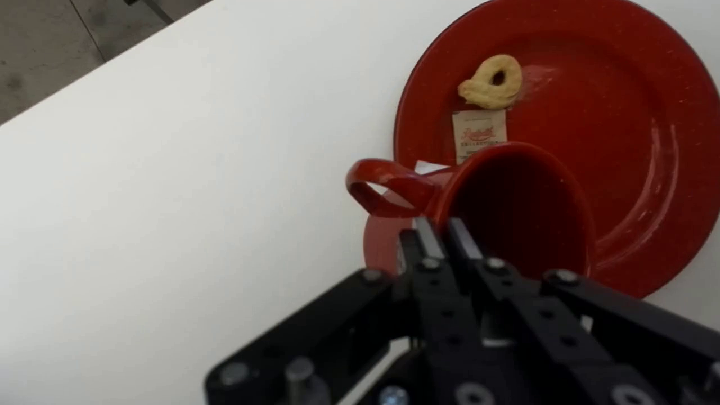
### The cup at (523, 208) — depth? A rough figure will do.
Approx. 0.22 m.

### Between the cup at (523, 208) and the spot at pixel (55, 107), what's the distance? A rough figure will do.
Approx. 0.38 m.

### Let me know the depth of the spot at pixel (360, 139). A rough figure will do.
Approx. 0.35 m.

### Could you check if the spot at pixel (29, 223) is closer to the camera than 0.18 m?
No.

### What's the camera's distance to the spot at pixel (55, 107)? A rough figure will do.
Approx. 0.35 m.

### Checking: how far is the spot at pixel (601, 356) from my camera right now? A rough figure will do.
Approx. 0.08 m.

